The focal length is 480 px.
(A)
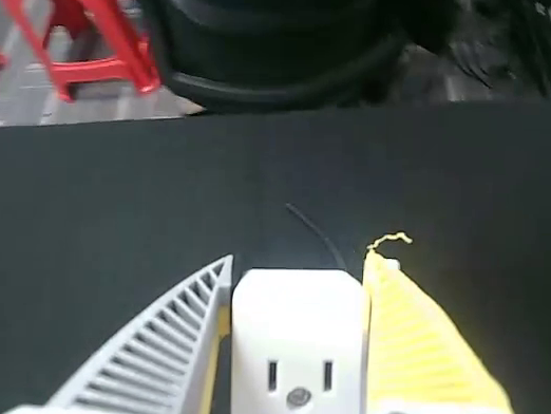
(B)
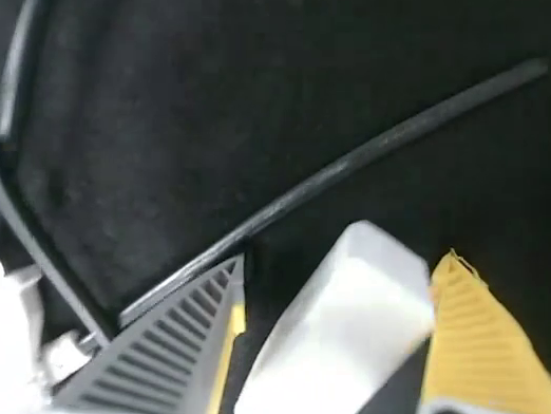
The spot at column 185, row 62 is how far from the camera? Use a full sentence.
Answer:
Measured from the camera, the spot at column 185, row 62 is 107 millimeters away.
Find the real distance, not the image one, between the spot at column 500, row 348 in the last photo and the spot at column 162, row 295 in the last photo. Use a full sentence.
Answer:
The distance of the spot at column 500, row 348 in the last photo from the spot at column 162, row 295 in the last photo is about 81 millimeters.
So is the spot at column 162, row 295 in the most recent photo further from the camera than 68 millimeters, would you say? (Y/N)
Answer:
Y
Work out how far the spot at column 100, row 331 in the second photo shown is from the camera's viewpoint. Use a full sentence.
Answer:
The spot at column 100, row 331 in the second photo shown appears at a camera distance of 130 millimeters.
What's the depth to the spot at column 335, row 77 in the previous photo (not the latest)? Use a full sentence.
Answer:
Judging by eye, the spot at column 335, row 77 in the previous photo (not the latest) is 662 millimeters from the camera.
